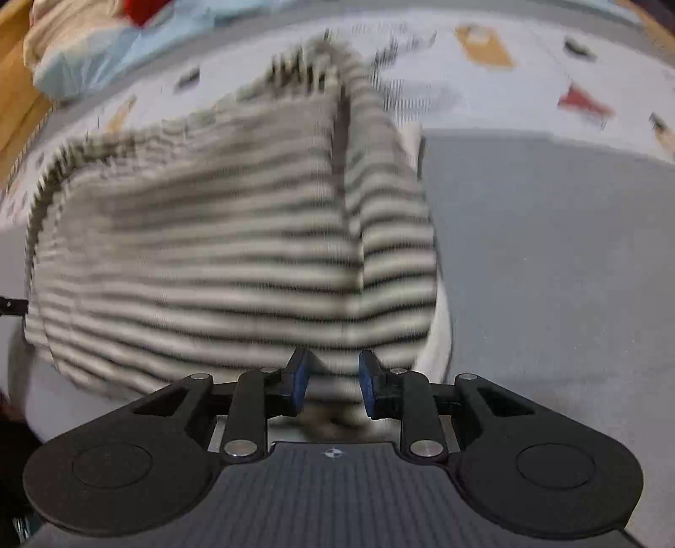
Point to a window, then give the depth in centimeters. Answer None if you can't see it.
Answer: None
